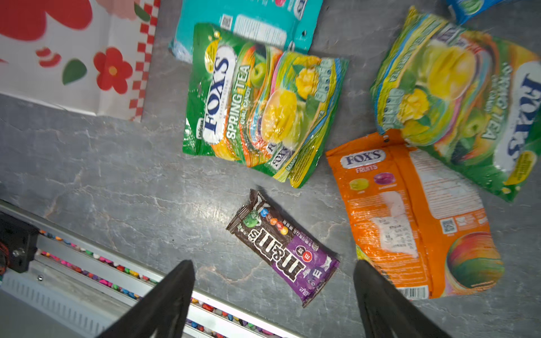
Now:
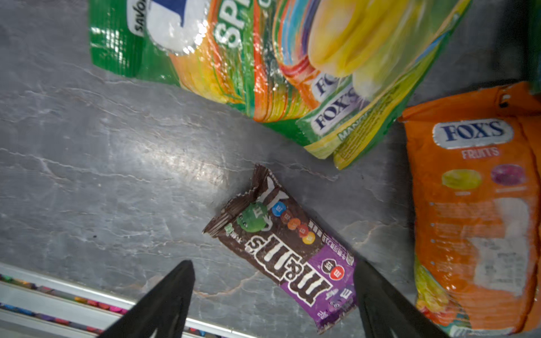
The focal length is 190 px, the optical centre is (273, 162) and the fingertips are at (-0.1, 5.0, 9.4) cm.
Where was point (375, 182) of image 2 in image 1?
[323, 195]
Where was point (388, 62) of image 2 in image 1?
[296, 134]
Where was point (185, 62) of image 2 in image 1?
[216, 146]
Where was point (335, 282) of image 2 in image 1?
[307, 263]
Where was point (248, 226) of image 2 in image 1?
[248, 224]
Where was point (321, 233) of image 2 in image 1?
[292, 228]
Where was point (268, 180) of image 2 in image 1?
[258, 197]
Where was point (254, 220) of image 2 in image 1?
[252, 220]
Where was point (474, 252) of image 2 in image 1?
[375, 227]
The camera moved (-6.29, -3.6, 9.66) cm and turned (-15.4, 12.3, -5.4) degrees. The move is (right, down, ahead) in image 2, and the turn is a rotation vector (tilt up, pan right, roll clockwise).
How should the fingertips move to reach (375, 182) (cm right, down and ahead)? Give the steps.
Same point in image 1: (323, 195)
Lens distortion: small
Without the rotation = (323, 195) rotated by (15.4, -12.3, 5.4) degrees = (280, 146)
Disparity in x = 280 - 375 = -95 px
Pixels from centre = 280 - 273 = 7 px
Depth = (focal length * move right - pixels from centre * move ahead) / disparity = (190 * (-6.29) - 7 * 9.66) / (-95) = (-1195.1 - 67.62) / (-95) = -1262.72 / (-95) = 13.3 cm
Right of the camera = (x - centre x) * depth / focal length = (375 - 273) * 13.3 / 190 = 7.1 cm
Down from the camera = (y - centre y) * depth / focal length = (182 - 162) * 13.3 / 190 = 1.4 cm
From the fingertips = (right, down, depth) - fingertips = (7.1, 1.4, 13.3) - (-0.1, 5.0, 9.4) = (7.2, -3.6, 3.9) cm
Between the fingers? no
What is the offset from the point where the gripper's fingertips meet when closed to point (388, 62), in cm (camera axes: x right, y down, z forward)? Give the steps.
Same point in image 1: (296, 134)
Lens distortion: small
Without the rotation = (296, 134) rotated by (15.4, -12.3, 5.4) degrees = (260, 79)
Disparity in x = 260 - 388 = -128 px
Pixels from centre = 260 - 273 = -13 px
Depth = (focal length * move right - pixels from centre * move ahead) / disparity = (190 * (-6.29) - (-13) * 9.66) / (-128) = (-1195.1 - (-125.58)) / (-128) = -1069.52 / (-128) = 8.4 cm
Right of the camera: about 5.1 cm
Down from the camera: about -4.1 cm
From the fingertips = (right, down, depth) - fingertips = (5.1, -4.1, 8.4) - (-0.1, 5.0, 9.4) = (5.2, -9.1, -1.0) cm
Between the fingers? no
